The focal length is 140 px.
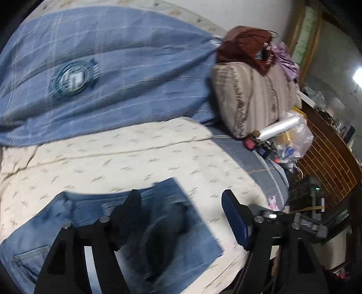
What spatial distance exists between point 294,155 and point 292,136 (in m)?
0.10

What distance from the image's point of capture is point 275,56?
436 millimetres

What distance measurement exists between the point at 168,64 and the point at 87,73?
0.26 metres

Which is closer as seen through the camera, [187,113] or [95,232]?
[95,232]

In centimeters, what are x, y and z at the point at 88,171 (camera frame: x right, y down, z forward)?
(-21.4, 3.7, 27.2)

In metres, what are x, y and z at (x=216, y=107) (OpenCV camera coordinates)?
(0.164, -0.215, 0.591)

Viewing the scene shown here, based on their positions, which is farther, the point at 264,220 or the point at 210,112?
the point at 210,112

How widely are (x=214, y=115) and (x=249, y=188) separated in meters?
0.36

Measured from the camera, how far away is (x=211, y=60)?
49.4 cm

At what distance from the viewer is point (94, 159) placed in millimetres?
297

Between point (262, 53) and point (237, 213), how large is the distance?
2.263 feet

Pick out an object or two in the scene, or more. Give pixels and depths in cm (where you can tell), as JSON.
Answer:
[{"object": "jeans", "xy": [136, 228]}, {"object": "cream bedspread", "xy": [126, 153], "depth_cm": 34.1}, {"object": "blue quilt", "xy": [109, 75], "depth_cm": 31.6}]

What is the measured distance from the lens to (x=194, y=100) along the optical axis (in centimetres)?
50.9

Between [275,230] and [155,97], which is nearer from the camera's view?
[275,230]

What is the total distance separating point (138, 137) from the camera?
0.39 m

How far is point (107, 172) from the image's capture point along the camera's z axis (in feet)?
0.94

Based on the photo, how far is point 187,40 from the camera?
39.5 centimetres

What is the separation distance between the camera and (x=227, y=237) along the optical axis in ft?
0.84
